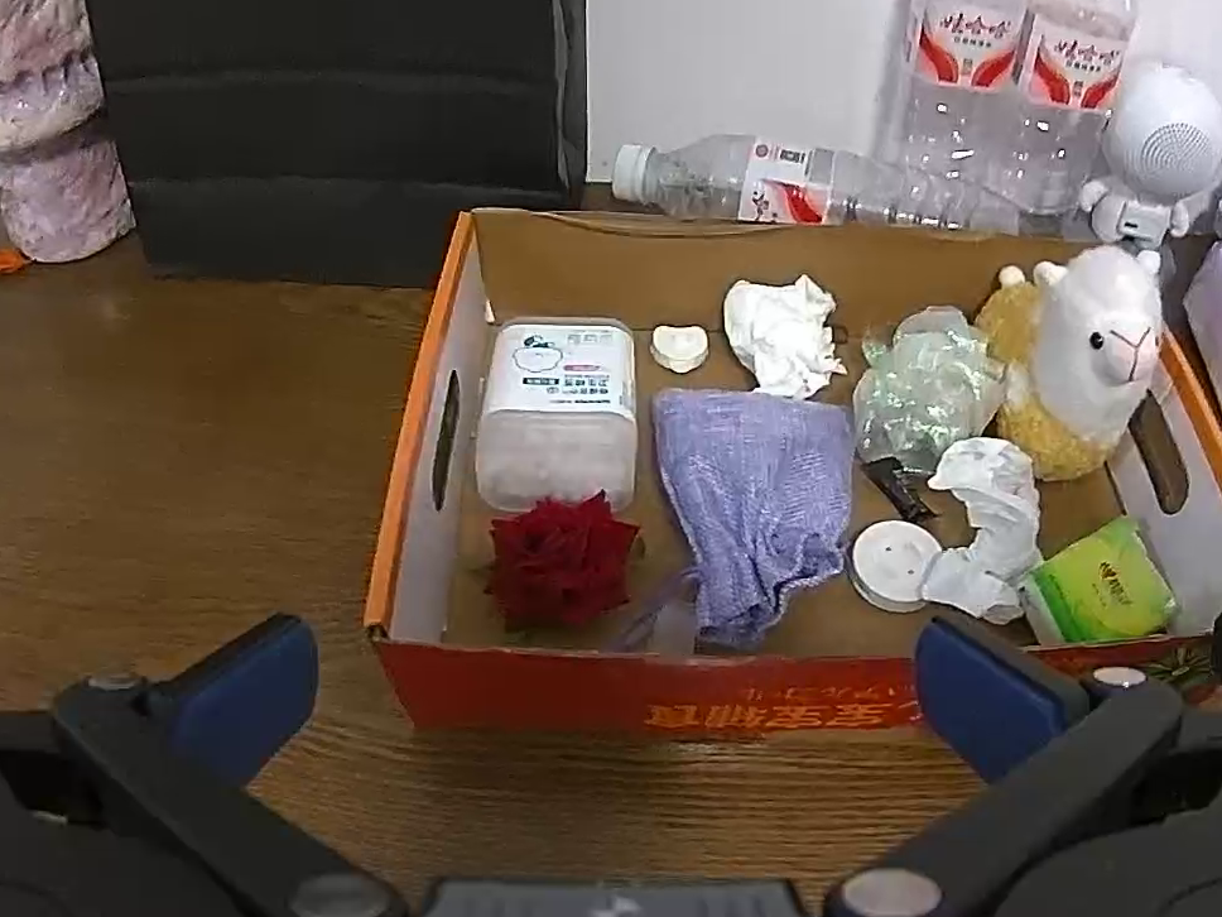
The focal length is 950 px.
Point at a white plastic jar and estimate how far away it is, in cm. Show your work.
Location: (554, 414)
Edge pixels: (480, 414), (635, 414)
Span in the image = 635 - 480 = 155 px
Physical span: about 6.2 cm
Depth = focal length * physical span / span in the image = 950 * 6.2 / 155 = 38.0 cm
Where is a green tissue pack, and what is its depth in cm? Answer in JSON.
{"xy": [1098, 585], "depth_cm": 33.2}
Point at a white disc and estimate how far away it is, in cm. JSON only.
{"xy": [896, 565], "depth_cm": 36.1}
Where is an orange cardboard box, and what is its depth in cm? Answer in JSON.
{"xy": [422, 428], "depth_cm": 33.5}
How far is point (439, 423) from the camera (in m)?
0.36
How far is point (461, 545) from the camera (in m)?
0.37
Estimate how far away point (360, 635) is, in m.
0.35
